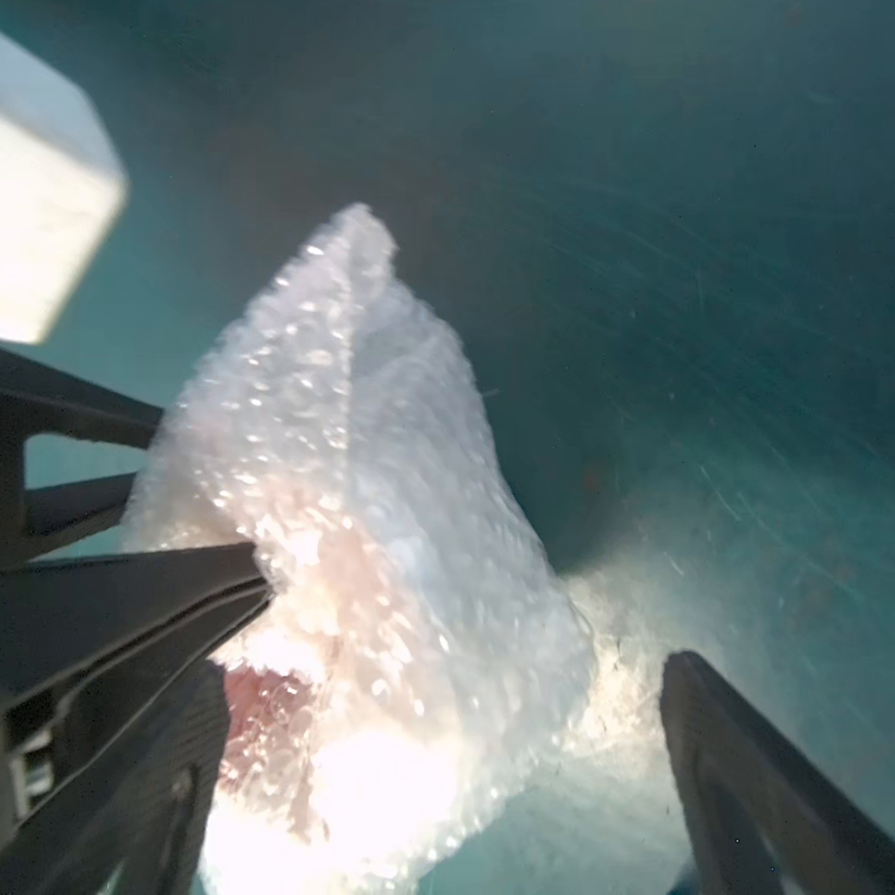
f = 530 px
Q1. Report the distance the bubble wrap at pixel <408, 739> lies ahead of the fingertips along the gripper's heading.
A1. 15 mm

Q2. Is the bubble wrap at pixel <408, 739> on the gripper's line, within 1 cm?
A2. No

